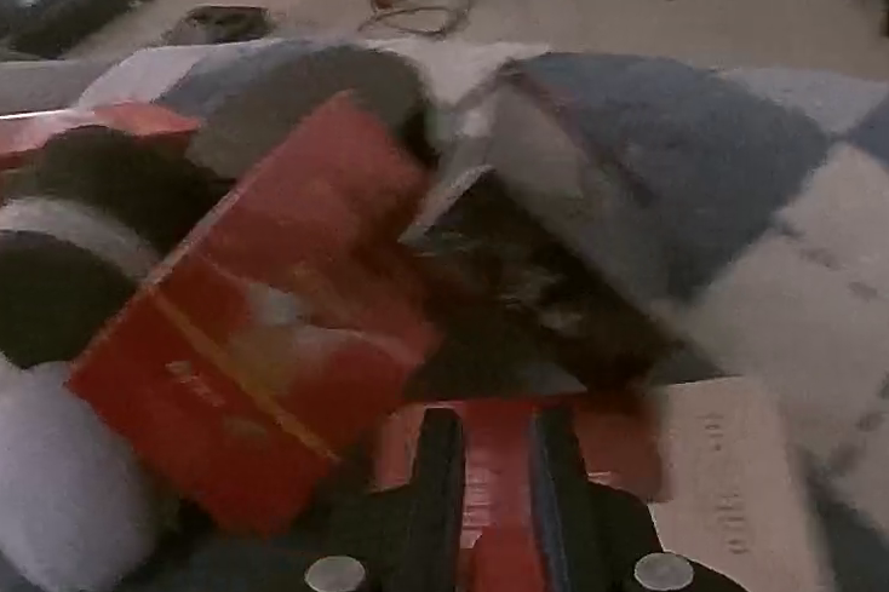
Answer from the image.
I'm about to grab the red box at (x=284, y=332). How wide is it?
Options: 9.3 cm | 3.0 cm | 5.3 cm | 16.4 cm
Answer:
5.3 cm
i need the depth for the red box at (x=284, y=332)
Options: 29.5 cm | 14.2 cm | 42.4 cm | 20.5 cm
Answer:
14.2 cm
